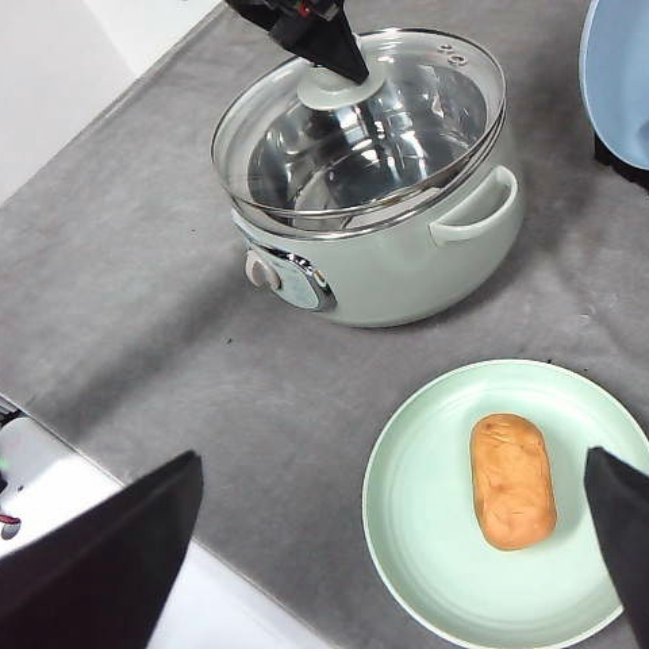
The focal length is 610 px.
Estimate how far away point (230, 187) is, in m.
0.485
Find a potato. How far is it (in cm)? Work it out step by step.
Pixel: (513, 480)
Opposite edges: (502, 412), (520, 548)
Span in the image = sqrt((520 - 502)^2 + (548 - 412)^2) = 137 px
Physical span: about 9.0 cm
Distance = focal length * physical span / span in the image = 610 * 9.0 / 137 = 40.1 cm
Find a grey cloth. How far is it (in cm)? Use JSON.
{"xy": [154, 313], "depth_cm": 63.4}
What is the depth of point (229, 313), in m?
0.606
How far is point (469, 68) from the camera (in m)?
0.493
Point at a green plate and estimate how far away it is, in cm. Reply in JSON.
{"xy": [417, 541], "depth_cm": 42.5}
